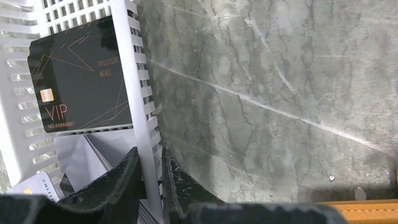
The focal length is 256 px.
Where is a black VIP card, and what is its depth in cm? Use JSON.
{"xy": [78, 75], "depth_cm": 16.6}
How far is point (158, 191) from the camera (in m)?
0.135
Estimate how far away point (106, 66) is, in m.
0.159
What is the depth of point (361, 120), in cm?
12.5
